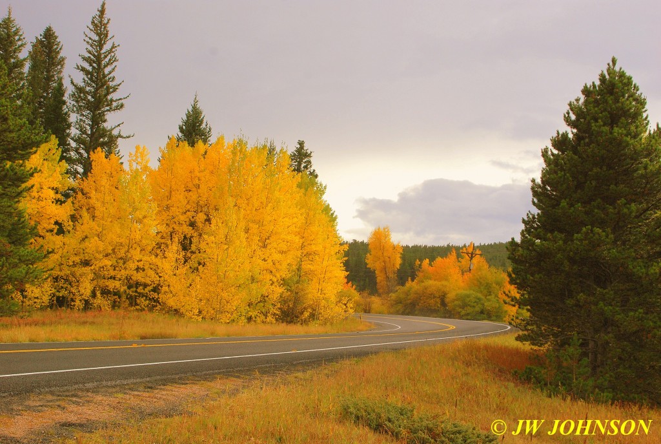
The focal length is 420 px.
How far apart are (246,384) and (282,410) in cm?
240

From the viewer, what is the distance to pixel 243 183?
2459 cm

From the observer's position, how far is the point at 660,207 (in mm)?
11164

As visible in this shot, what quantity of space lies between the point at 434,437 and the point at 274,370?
17.6ft

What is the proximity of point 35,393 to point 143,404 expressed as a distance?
177cm

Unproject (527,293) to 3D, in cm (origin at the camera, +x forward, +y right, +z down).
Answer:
(1259, 595, 214)

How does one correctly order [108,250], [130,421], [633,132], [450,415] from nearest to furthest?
[130,421], [450,415], [633,132], [108,250]

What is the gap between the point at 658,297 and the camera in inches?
407

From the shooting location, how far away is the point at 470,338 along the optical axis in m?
20.9

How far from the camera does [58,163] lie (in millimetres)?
27500

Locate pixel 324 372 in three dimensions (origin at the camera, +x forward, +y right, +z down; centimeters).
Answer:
(1037, -15, 373)

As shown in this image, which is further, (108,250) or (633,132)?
(108,250)

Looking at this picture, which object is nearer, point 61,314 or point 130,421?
point 130,421

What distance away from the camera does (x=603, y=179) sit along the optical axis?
38.2 feet

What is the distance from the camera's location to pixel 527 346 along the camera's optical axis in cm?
1844

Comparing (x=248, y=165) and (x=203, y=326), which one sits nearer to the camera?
(x=203, y=326)

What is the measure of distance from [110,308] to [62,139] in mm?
16860

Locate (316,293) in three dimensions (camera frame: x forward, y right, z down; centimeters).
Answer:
(2725, -91, 463)

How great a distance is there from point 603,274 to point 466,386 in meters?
5.24

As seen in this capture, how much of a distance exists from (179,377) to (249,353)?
13.8 feet

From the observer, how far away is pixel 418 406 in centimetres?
791

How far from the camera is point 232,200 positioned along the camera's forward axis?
22203mm

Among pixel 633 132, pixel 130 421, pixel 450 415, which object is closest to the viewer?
pixel 130 421
